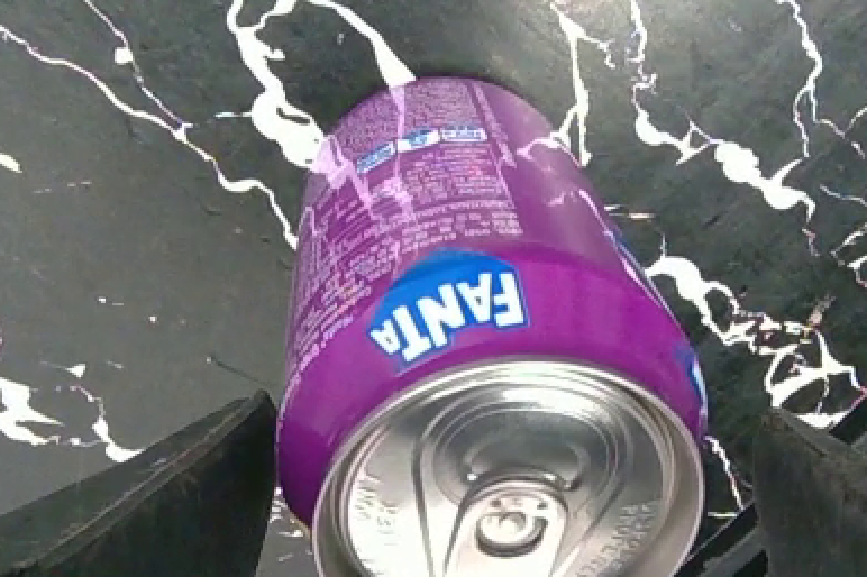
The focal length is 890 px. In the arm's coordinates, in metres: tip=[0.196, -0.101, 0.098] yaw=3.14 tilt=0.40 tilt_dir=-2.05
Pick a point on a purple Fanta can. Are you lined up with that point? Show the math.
Purple Fanta can: at (495, 405)
Spot straight below the gripper: (509, 422)
Offset right in the image: about -0.007 m
Offset up in the image: about 0.026 m
Image right, in the arm's axes = (cos(yaw), sin(yaw)) = (cos(3.14), sin(3.14)) = (-1.000, 0.002)
Image up, in the arm's axes = (-sin(yaw), cos(yaw)) = (-0.002, -1.000)
Move = offset right * image right + offset up * image up = -0.007 * (-1.000, 0.002) + 0.026 * (-0.002, -1.000) = (0.007, -0.026) m
Target = tip + move = (0.196, -0.101) + (0.007, -0.026) = (0.203, -0.127) m
Distance to move = sqrt(0.007^2 + (-0.026)^2) = 0.027 m
Lined up (within 0.02 m)? 0.027 >= 0.02, so no
